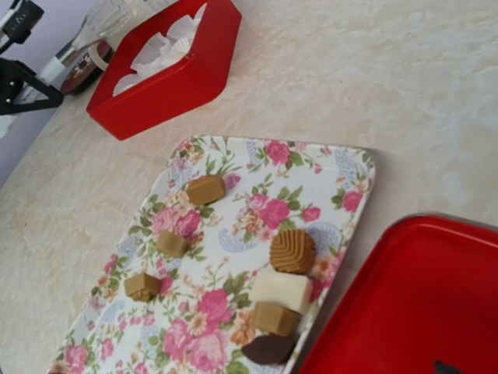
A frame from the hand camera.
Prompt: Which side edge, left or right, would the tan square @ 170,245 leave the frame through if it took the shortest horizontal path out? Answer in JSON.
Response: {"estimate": "left"}

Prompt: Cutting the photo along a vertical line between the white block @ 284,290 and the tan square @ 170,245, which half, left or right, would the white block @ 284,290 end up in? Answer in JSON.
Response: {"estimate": "right"}

